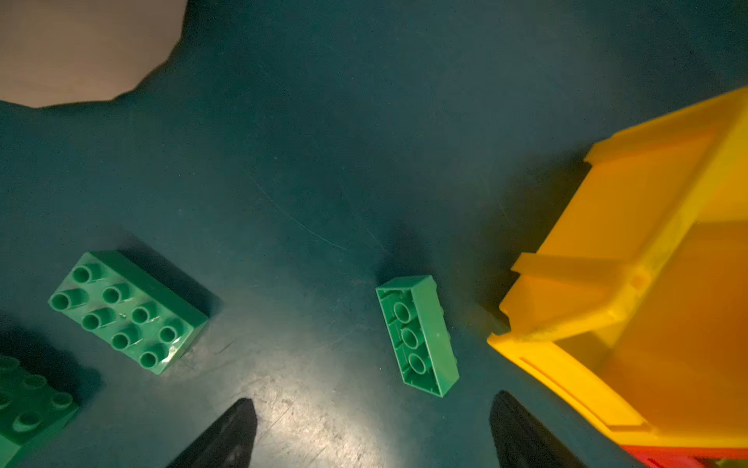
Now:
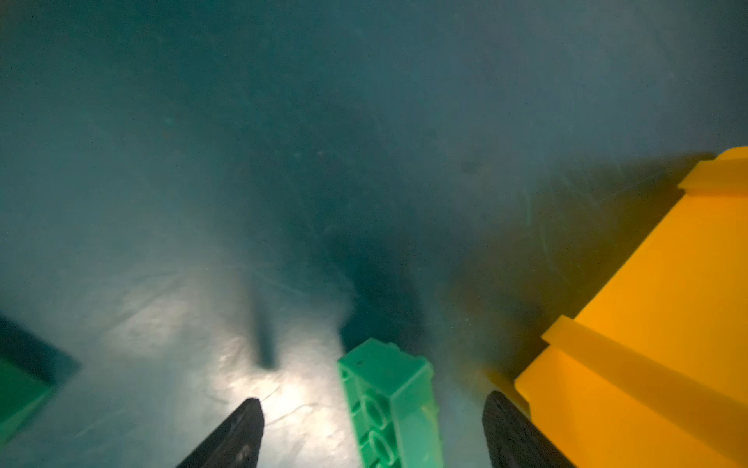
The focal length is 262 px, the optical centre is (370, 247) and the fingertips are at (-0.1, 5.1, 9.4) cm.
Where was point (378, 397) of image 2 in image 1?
[404, 296]
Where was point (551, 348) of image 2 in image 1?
[521, 276]
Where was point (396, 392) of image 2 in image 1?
[414, 286]
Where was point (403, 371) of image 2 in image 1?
[416, 278]
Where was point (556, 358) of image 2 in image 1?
[524, 281]
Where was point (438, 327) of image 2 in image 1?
[440, 268]
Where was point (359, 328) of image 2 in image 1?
[387, 271]
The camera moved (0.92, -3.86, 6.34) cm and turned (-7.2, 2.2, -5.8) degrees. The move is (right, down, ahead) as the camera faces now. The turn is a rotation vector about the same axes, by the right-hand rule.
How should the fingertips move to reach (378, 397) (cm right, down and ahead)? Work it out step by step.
Same point in image 1: (404, 296)
Lens distortion: small
Corrected for the turn = (404, 296) rotated by (7.2, -2.2, 5.8) degrees = (390, 265)
Parallax in y = 265 − 397 = -132 px
Pixels from centre = 265 − 247 = 18 px
Depth = (focal length × move down − pixels from centre × move ahead) / parallax = (262 × (-3.86) − 18 × 6.34) / (-132) = (-1011.32 − 114.12) / (-132) = -1125.44 / (-132) = 8.5 cm
Right of the camera ≈ 0.3 cm
Down from the camera ≈ 4.5 cm
Offset = (right, down, depth) − fingertips = (0.3, 4.5, 8.5) − (-0.1, 5.1, 9.4) = (0.4, -0.6, -0.9) cm
If I closed now, would that point be between the fingertips? yes
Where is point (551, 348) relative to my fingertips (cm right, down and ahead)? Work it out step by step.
Same point in image 1: (521, 276)
Lens distortion: small
Corrected for the turn = (521, 276) rotated by (7.2, -2.2, 5.8) degrees = (505, 257)
Parallax in y = 257 − 348 = -91 px
Pixels from centre = 257 − 247 = 10 px
Depth = (focal length × move down − pixels from centre × move ahead) / parallax = (262 × (-3.86) − 10 × 6.34) / (-91) = (-1011.32 − 63.4) / (-91) = -1074.72 / (-91) = 11.8 cm
Right of the camera ≈ 8.2 cm
Down from the camera ≈ 4.2 cm
Offset = (right, down, depth) − fingertips = (8.2, 4.2, 11.8) − (-0.1, 5.1, 9.4) = (8.3, -0.9, 2.4) cm
If I closed now, would that point be between the fingertips? no
